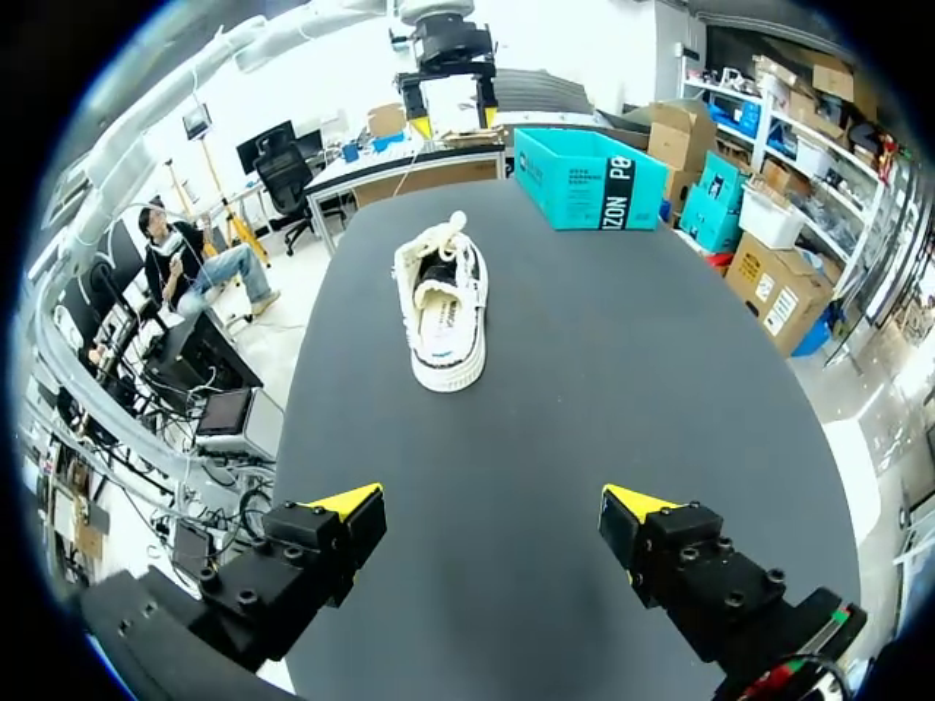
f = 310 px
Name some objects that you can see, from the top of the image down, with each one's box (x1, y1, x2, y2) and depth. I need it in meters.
1. teal cardboard box: [514, 129, 668, 231], 0.425 m
2. black office chair: [254, 131, 313, 256], 1.692 m
3. white desk: [305, 142, 505, 256], 1.078 m
4. brown cardboard box: [354, 161, 497, 207], 1.225 m
5. brown cardboard box: [663, 169, 701, 213], 1.423 m
6. teal cardboard box: [679, 185, 741, 253], 1.210 m
7. white shoe: [393, 212, 488, 393], 0.333 m

